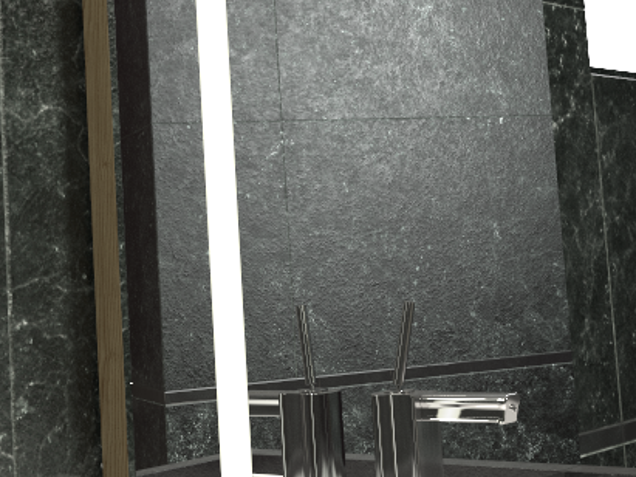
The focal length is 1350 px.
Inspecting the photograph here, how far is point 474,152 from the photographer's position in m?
1.52

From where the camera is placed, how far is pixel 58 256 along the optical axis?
1.15 meters

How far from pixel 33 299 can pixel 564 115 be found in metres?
0.86

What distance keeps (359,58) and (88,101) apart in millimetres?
327

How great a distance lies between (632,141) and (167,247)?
3.01 ft

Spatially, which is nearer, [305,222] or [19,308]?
[19,308]

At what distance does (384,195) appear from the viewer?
1396 millimetres

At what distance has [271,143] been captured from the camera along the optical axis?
1277 millimetres

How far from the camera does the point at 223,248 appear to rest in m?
1.23

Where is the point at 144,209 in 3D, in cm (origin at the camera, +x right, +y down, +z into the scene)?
(-15, -3, 116)

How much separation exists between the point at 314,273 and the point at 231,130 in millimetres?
168

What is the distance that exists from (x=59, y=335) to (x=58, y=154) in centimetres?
15

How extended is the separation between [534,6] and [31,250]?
77 cm

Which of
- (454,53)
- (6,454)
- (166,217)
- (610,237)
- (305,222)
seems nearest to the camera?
(6,454)

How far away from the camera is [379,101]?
4.59 feet

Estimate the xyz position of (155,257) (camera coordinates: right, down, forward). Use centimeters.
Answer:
(-14, 2, 116)

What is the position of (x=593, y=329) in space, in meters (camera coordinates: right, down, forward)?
(0.36, 0.12, 1.77)

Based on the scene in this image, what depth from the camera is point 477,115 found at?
5.01 ft

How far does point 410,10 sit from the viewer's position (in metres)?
1.45

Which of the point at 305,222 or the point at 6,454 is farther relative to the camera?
the point at 305,222

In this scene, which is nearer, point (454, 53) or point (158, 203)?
point (158, 203)

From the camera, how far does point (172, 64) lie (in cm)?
119

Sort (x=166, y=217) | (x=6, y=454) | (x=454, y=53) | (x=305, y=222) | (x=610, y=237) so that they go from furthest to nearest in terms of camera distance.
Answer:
(x=610, y=237) > (x=454, y=53) > (x=305, y=222) > (x=166, y=217) > (x=6, y=454)
